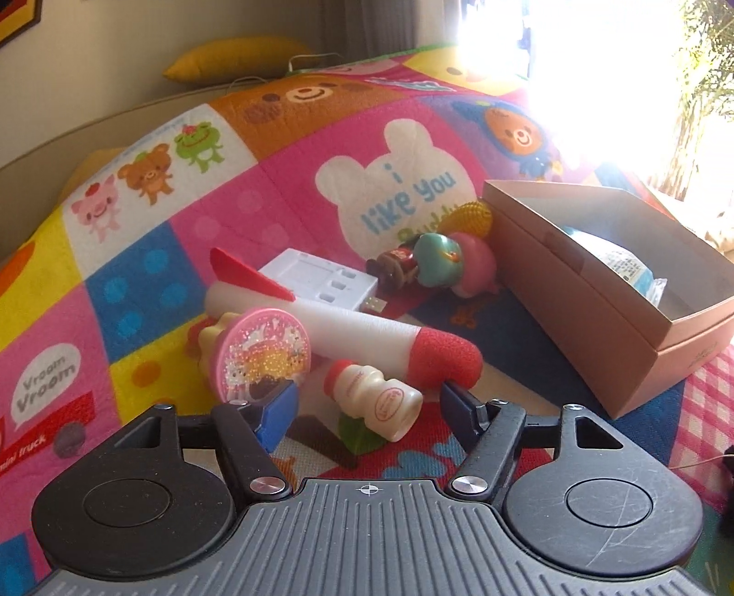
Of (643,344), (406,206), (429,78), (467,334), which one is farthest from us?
(429,78)

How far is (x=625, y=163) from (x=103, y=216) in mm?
722

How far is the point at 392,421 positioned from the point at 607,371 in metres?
0.120

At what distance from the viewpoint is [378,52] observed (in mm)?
628

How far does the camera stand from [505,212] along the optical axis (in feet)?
0.779

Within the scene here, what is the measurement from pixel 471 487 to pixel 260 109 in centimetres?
35.9

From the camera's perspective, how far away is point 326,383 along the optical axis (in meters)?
0.163

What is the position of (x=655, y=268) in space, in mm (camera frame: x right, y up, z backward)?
(300, 35, -264)

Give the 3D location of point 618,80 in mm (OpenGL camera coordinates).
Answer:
(1266, 1121, -1099)

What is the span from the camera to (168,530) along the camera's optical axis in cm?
4.2

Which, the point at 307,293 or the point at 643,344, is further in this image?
the point at 307,293

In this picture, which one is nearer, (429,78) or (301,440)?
(301,440)

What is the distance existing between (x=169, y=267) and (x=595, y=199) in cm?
40.6

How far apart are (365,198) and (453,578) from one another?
0.290 metres

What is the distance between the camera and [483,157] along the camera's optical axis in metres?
0.330

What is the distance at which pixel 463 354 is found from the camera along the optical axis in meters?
0.166

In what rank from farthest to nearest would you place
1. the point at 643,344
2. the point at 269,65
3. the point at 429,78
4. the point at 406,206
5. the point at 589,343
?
the point at 269,65 → the point at 429,78 → the point at 406,206 → the point at 589,343 → the point at 643,344

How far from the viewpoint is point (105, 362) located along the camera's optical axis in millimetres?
189

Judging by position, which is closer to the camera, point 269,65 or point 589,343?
point 589,343

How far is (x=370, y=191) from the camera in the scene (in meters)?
0.296

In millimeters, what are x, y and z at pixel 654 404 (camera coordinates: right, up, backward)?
(177, -63, -149)

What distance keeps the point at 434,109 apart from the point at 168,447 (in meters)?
0.383

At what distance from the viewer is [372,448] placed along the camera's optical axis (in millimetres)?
149
